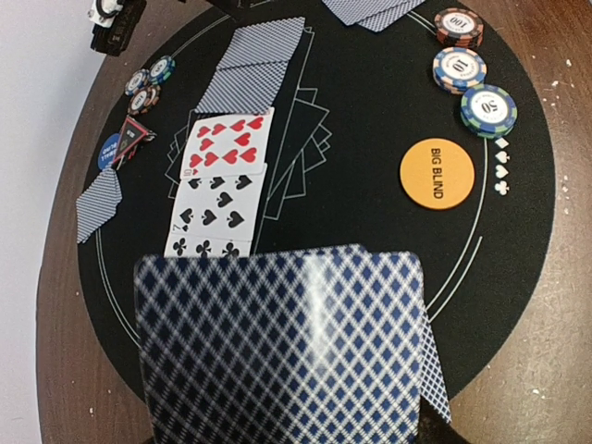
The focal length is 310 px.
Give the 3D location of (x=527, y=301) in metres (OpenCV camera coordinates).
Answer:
(0.133, 0.041, 0.150)

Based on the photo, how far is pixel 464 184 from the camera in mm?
176

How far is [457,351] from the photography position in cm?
15.9

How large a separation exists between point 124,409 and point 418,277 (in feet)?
1.03

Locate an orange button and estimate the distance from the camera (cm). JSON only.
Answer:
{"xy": [437, 172], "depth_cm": 18.3}

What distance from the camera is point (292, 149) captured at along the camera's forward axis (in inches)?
8.95

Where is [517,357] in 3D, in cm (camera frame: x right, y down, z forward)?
(12.7, 7.5, 14.6)

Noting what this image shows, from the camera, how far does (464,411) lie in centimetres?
15.0

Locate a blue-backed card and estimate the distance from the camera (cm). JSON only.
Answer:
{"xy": [278, 343], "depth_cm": 5.5}

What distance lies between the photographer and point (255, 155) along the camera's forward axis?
9.20 inches

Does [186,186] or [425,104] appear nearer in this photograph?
[425,104]

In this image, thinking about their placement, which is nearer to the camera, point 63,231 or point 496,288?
point 496,288

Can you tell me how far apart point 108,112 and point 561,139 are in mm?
505

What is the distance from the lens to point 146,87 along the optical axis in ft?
1.03

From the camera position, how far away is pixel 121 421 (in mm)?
237

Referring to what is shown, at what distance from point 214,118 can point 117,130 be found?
0.17m

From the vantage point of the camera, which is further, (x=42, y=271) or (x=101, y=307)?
(x=42, y=271)

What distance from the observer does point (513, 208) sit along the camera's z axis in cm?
16.4

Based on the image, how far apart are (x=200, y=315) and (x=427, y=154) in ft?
0.59
